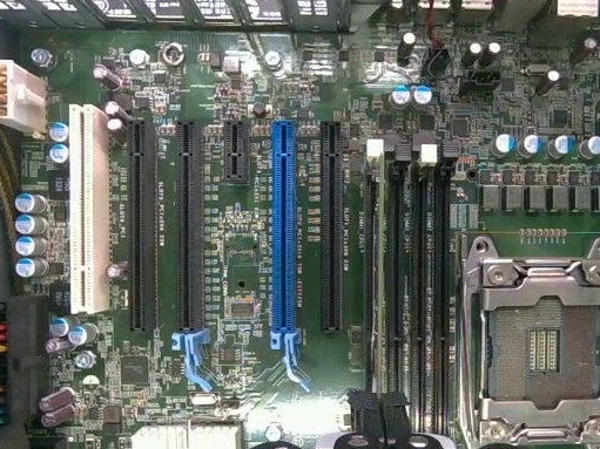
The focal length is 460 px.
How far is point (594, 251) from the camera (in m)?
0.21
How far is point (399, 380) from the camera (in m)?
0.21
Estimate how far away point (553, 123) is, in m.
0.21
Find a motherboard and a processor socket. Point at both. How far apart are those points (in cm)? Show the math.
Motherboard: at (291, 220), depth ≈ 20.0 cm
Processor socket: at (544, 368), depth ≈ 20.7 cm
Gap in the image plane ≈ 13.0 cm
Depth gap = 20.7 − 20.0 = 0.7 cm
Straight-line distance = √(gap in the image plane² + depth gap²) = √(13.0² + 0.7²) = 13.0 cm
